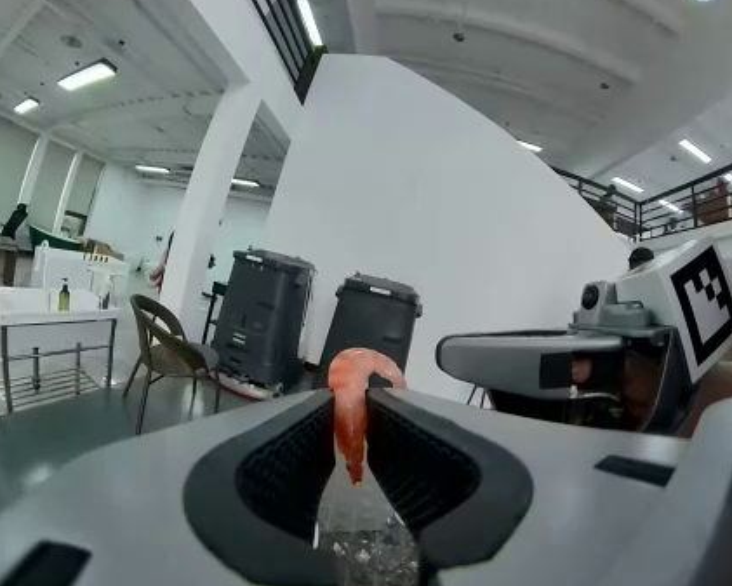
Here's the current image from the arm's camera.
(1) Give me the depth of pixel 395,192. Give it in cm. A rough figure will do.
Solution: roughly 236 centimetres
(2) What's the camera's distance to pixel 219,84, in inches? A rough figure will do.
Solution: roughly 71 inches
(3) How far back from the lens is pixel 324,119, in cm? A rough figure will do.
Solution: roughly 235 centimetres
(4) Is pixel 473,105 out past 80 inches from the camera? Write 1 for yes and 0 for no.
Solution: 1
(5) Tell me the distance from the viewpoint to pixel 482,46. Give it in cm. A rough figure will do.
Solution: roughly 345 centimetres
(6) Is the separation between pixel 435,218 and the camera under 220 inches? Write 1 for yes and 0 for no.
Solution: 1
